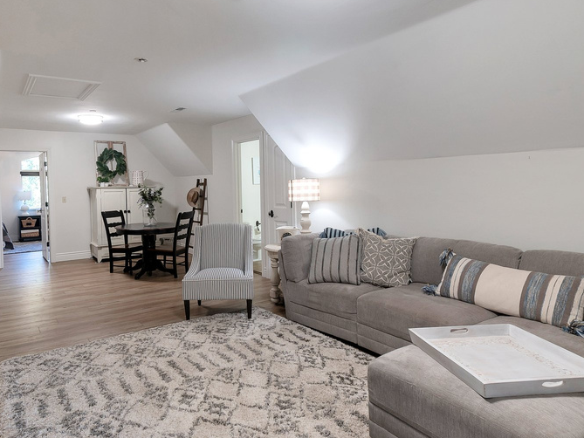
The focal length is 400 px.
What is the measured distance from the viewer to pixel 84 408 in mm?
2303

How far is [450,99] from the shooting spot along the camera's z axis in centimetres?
312

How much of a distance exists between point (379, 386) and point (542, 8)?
2182 mm

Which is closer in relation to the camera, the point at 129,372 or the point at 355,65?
the point at 129,372

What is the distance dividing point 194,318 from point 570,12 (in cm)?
363

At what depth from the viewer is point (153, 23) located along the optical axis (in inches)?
97.5

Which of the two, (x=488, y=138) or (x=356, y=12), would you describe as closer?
(x=356, y=12)

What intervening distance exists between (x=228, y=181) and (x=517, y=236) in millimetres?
4275

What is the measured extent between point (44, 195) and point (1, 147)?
119cm

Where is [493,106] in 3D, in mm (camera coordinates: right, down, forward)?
(1392, -806, 2983)

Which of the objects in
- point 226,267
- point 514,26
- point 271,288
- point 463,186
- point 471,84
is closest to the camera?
point 514,26

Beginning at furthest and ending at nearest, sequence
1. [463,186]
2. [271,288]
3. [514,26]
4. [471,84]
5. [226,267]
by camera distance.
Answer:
[271,288]
[226,267]
[463,186]
[471,84]
[514,26]

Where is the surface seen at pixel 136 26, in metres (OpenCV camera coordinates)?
(-1.06, -1.31, 2.52)

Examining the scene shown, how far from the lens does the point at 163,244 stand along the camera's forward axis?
7122 mm

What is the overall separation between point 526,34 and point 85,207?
7049mm

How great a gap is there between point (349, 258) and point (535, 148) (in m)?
1.61

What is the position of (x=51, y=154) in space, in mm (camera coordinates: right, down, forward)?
(-4337, -1150, 6605)

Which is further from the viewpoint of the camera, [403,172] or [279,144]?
[279,144]

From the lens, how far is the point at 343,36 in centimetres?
292

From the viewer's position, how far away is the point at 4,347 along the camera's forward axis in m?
3.14

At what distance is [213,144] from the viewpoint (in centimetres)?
674

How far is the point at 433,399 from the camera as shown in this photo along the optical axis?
5.97 feet

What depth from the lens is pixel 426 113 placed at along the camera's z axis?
3.35 meters
